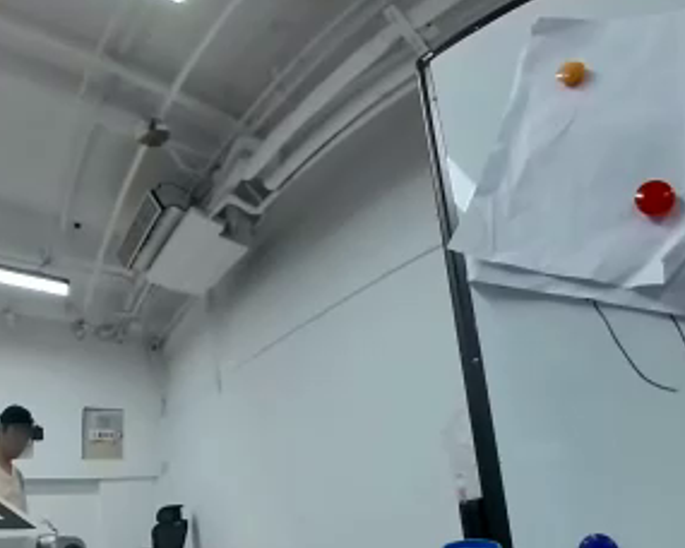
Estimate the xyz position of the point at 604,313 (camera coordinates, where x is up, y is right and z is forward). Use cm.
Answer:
(-1.8, 18.3, 21.5)

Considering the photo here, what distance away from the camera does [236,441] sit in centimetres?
262.1

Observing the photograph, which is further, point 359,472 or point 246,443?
point 246,443

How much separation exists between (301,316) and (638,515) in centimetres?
227.4

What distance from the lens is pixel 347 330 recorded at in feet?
6.468

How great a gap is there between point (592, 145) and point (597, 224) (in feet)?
0.266

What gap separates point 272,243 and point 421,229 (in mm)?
1509

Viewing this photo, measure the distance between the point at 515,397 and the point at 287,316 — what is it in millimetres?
2330

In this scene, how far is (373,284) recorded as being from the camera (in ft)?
6.347

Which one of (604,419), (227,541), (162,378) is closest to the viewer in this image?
(604,419)

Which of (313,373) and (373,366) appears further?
(313,373)

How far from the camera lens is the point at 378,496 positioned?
1427 mm

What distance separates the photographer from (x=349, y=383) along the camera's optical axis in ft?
5.975

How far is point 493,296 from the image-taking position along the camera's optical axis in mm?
294

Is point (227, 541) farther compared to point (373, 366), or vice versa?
point (227, 541)

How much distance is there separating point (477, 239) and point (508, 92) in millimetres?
191

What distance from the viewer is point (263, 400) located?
8.050 feet

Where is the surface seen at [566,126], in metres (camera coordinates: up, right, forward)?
(0.149, 0.189, 0.299)

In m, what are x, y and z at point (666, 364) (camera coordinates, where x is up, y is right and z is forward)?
(-0.045, 0.205, 0.167)

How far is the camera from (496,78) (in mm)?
398

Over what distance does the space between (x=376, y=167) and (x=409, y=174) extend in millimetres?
325

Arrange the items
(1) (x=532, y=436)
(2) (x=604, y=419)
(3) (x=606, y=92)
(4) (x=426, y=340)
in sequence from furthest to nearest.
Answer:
1. (4) (x=426, y=340)
2. (3) (x=606, y=92)
3. (1) (x=532, y=436)
4. (2) (x=604, y=419)

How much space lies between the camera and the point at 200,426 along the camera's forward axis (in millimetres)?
3253
